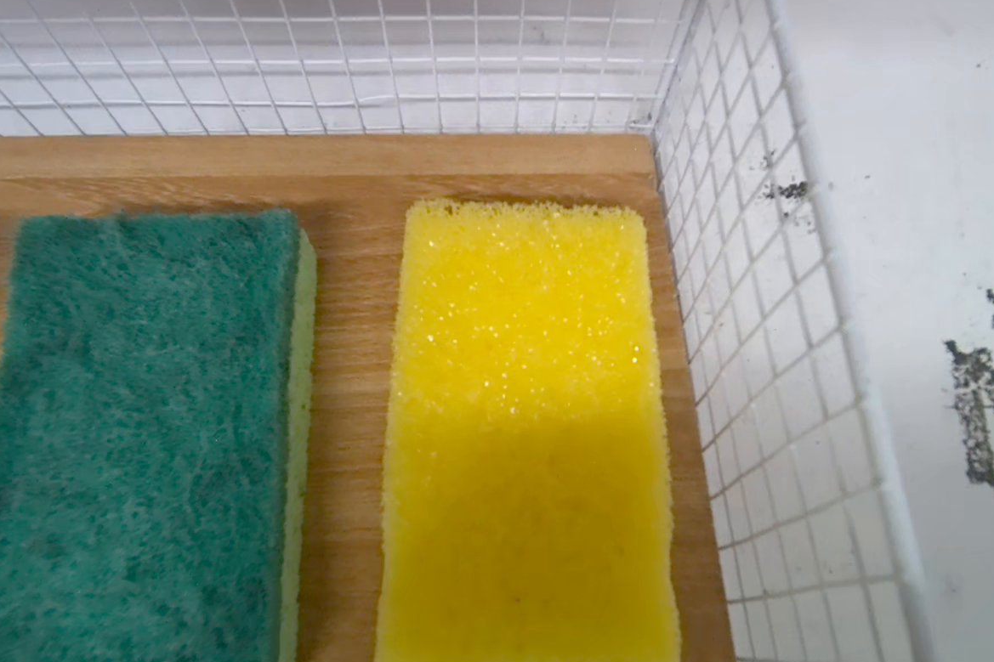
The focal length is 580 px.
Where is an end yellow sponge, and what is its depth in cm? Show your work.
Location: (525, 439)
Edge pixels: (385, 441), (667, 441)
Span in the image = 667 − 385 = 282 px
Real span ≈ 6.9 cm
Depth = focal length × real span ÷ span in the image = 580 × 6.9 ÷ 282 = 14.2 cm
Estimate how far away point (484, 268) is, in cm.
15.6
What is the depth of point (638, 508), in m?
0.14
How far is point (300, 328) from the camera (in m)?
0.16
